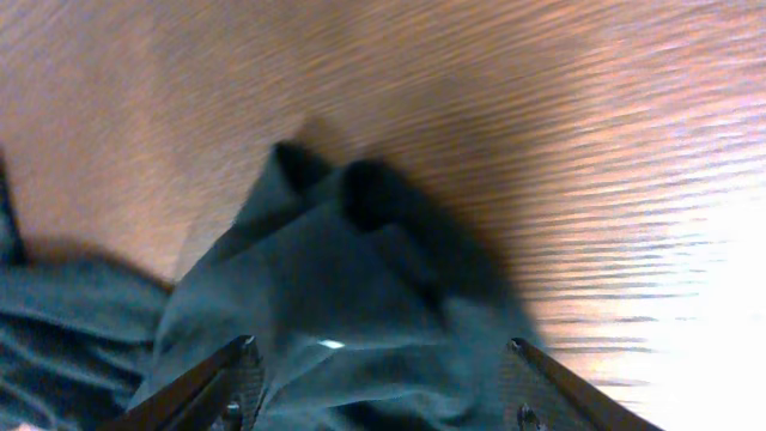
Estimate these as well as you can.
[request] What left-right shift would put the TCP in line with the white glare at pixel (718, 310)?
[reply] Approximately 3.1 in right.
